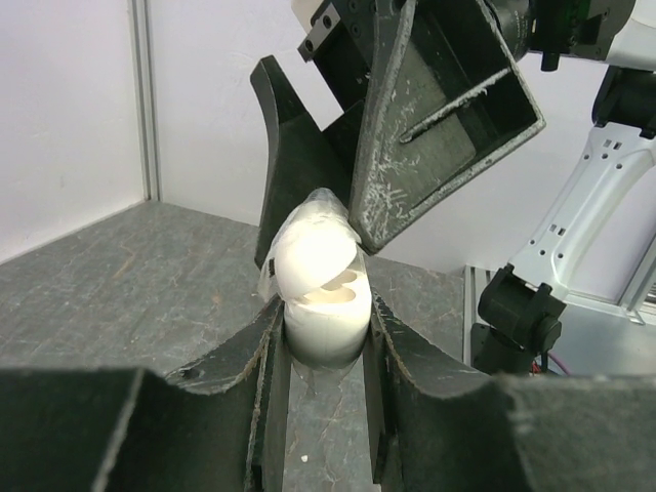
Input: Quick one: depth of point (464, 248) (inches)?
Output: Point (464, 248) has a depth from the camera of 31.5 inches.
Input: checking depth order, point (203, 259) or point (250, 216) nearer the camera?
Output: Comparing point (203, 259) and point (250, 216), the smaller distance from the camera belongs to point (203, 259).
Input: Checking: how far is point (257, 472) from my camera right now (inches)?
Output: Point (257, 472) appears at a camera distance of 2.8 inches.
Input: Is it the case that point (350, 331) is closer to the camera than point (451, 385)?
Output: No.
